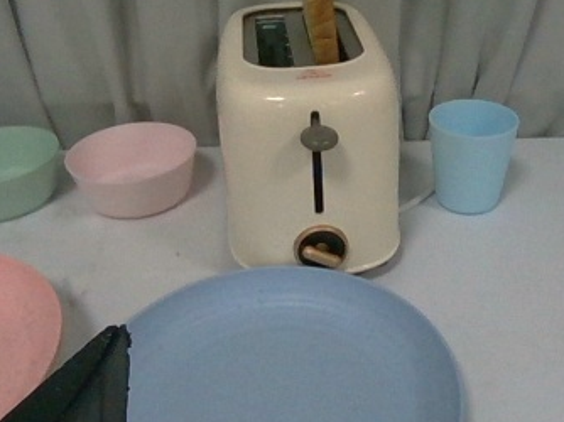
**Question:** Give the depth of the point at (210, 29) relative to the camera. I need it in millimeters.
**Answer:** The camera is 623 mm from the point at (210, 29).

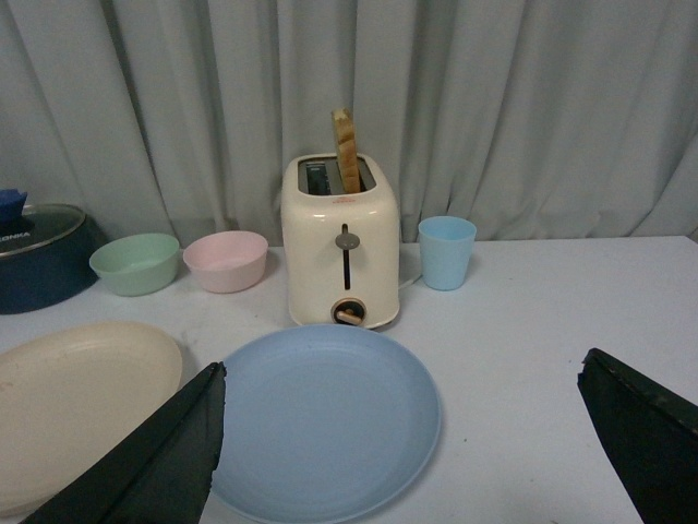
**Question:** Give the depth of the point at (446, 411) relative to the camera. I need it in millimeters.
**Answer:** The camera is 415 mm from the point at (446, 411).

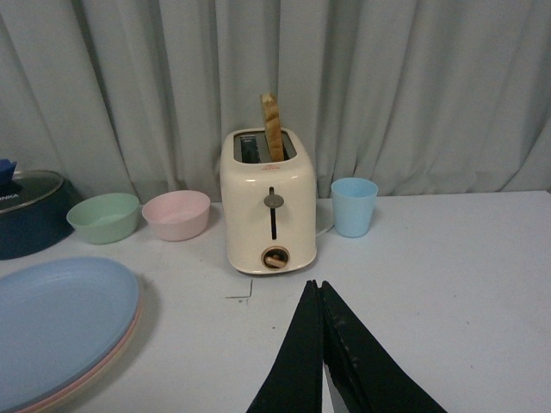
**Question:** Give the depth of the point at (289, 378) relative to the camera. I need it in millimeters.
**Answer:** The camera is 63 mm from the point at (289, 378).

